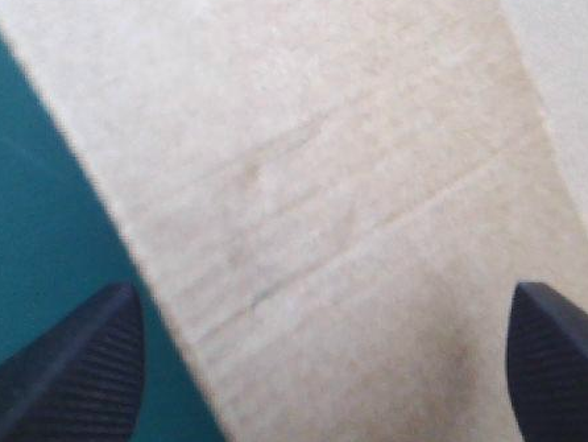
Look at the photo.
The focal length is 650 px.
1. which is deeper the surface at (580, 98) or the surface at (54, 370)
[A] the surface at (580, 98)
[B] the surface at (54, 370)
[A]
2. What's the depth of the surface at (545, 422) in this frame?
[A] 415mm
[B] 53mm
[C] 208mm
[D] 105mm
[D]
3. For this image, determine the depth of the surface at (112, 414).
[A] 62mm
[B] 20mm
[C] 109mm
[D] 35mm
[C]
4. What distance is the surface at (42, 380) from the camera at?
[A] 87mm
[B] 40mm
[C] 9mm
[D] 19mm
[A]
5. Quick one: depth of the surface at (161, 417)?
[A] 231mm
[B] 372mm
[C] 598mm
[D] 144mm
[A]
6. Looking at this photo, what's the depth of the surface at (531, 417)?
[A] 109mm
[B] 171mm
[A]
